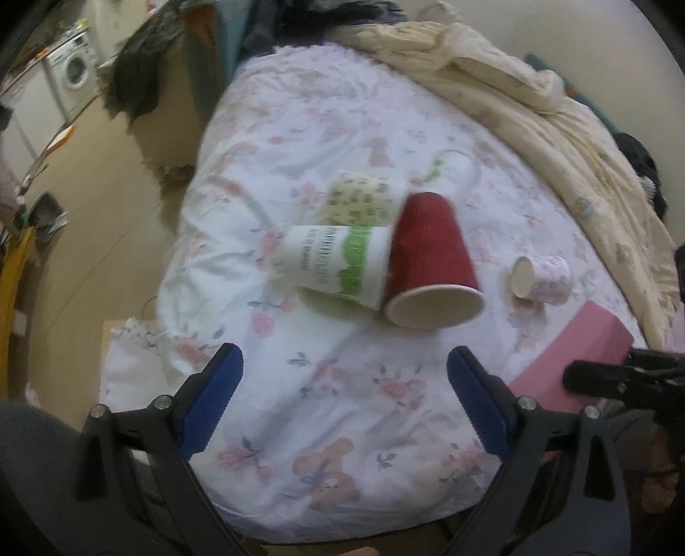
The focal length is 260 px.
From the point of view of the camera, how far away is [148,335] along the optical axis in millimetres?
448

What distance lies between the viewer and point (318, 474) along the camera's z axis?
0.159m

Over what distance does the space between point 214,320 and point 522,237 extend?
0.423m

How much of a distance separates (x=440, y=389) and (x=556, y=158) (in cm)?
53.1

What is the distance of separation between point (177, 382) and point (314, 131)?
355 millimetres

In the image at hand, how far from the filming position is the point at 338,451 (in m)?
0.175

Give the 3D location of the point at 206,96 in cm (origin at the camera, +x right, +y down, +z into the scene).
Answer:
(-26.4, -34.2, 36.9)

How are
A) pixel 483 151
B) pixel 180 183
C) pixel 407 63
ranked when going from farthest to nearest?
pixel 180 183 > pixel 407 63 > pixel 483 151

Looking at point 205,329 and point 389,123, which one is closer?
point 205,329

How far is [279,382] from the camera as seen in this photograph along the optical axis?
0.181 metres

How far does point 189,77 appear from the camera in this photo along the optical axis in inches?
13.02

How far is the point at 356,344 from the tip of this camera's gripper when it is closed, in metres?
0.095

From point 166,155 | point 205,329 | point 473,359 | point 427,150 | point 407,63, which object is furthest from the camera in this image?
point 166,155

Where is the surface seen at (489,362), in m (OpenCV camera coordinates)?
(0.153, 0.092, 0.237)

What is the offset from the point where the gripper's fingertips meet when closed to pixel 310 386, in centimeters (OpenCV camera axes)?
(-2.6, 5.2, 5.9)

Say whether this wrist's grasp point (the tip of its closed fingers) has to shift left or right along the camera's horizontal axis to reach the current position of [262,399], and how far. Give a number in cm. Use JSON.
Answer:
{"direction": "left", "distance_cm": 5.9}

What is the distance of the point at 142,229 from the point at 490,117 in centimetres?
112.7

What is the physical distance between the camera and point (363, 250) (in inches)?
7.61

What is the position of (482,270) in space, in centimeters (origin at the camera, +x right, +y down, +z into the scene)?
(17.1, -0.6, 29.5)

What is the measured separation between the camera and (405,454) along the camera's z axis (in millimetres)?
181

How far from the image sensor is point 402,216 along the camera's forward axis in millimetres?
241

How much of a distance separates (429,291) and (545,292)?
19.5cm

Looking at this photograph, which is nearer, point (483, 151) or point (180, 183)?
point (483, 151)

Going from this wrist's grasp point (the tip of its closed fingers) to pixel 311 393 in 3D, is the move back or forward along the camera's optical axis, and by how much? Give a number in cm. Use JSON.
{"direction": "forward", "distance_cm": 5.9}

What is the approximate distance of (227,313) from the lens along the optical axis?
190 mm

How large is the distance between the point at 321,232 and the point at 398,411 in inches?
6.48

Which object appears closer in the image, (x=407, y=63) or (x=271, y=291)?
(x=271, y=291)
